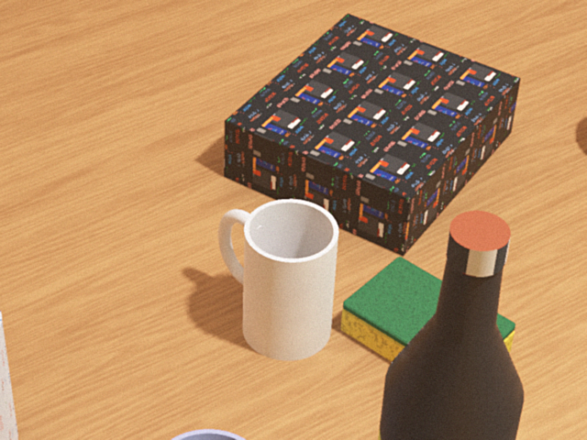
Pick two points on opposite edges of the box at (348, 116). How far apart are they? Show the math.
Actual span ≈ 18.9 cm
Edge pixels: (269, 81), (475, 173)
Apparent span = √((475 − 269)² + (173 − 81)²) = 226 px
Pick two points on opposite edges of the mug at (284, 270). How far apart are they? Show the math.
Actual span ≈ 11.7 cm
Edge pixels: (271, 203), (303, 358)
Apparent span = √((303 − 271)² + (358 − 203)²) = 158 px
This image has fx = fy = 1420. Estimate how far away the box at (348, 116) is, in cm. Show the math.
Depth = focal length × actual span ÷ apparent span = 1420 × 18.9 ÷ 226 = 118.8 cm
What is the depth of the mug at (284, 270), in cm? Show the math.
Depth = focal length × actual span ÷ apparent span = 1420 × 11.7 ÷ 158 = 105.2 cm
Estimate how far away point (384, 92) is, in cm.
118.9
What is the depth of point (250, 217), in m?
1.006
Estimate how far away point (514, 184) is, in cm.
119.9
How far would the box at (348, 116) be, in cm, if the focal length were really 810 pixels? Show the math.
Depth = focal length × actual span ÷ apparent span = 810 × 18.9 ÷ 226 = 67.7 cm
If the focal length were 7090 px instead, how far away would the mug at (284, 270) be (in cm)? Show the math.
Depth = focal length × actual span ÷ apparent span = 7090 × 11.7 ÷ 158 = 525.0 cm
